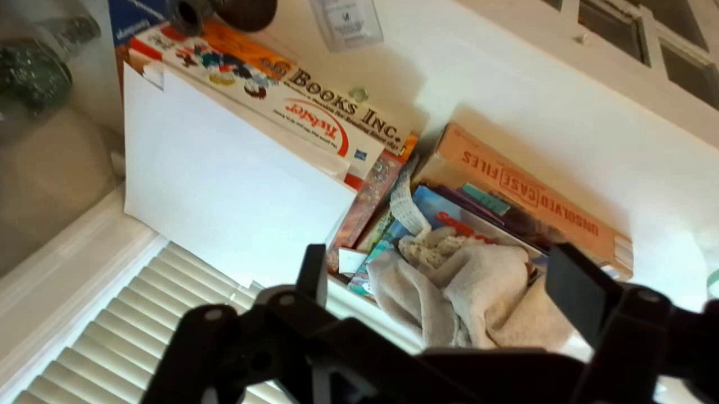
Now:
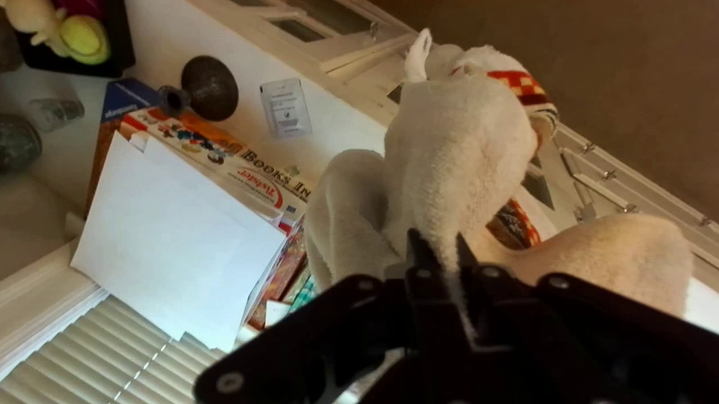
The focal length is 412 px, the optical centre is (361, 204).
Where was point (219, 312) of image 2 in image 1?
[286, 265]
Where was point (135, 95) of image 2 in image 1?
[144, 5]
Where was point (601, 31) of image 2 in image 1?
out of view
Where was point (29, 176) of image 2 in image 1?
[70, 107]
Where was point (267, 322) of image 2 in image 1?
[341, 268]
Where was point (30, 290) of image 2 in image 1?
[86, 247]
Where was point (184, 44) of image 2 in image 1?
out of view
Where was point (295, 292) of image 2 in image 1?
[371, 242]
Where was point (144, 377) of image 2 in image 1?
hidden
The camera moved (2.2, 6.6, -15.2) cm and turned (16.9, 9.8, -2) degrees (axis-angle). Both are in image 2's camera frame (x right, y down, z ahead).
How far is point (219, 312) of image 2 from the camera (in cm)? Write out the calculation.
Match in image 1: (286, 265)
Lens distortion: small
Corrected for the turn = (286, 265) rotated by (-16.9, -9.8, 2) degrees = (194, 402)
Disparity in y = 402 - 312 = 90 px
Pixels from centre = 402 - 204 = 198 px
Depth = (focal length * move down - pixels from centre * move ahead) / disparity = (412 * 6.6 - 198 * (-15.2)) / 90 = (2719.2 - (-3009.6)) / 90 = 5728.8 / 90 = 63.7 cm
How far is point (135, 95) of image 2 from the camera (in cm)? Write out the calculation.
Match in image 1: (144, 5)
Lens distortion: small
Corrected for the turn = (144, 5) rotated by (-16.9, -9.8, 2) degrees = (77, 119)
Disparity in x = 77 - 135 = -58 px
Pixels from centre = 77 - 361 = -284 px
Depth = (focal length * move right - pixels from centre * move ahead) / disparity = (412 * 2.2 - (-284) * (-15.2)) / (-58) = (906.4 - 4316.8) / (-58) = -3410.4 / (-58) = 58.8 cm
